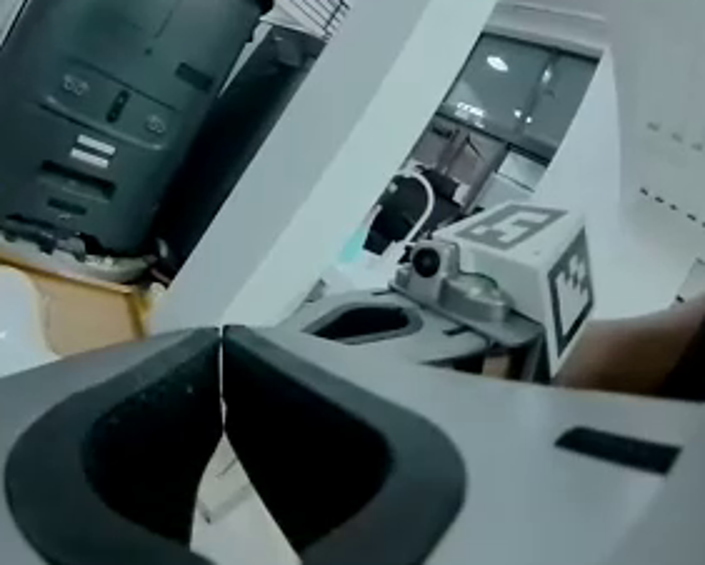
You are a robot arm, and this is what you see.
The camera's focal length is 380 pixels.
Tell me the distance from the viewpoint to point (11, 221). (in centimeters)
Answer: Looks like 67cm.
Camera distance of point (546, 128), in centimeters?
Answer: Point (546, 128) sits about 562cm away.
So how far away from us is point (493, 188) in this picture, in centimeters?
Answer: It's roughly 604cm from the lens.
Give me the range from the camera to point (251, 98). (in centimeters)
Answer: 112cm, roughly.
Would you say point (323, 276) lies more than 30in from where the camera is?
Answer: Yes.
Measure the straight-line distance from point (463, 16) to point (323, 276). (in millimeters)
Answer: Around 714mm, point to point.
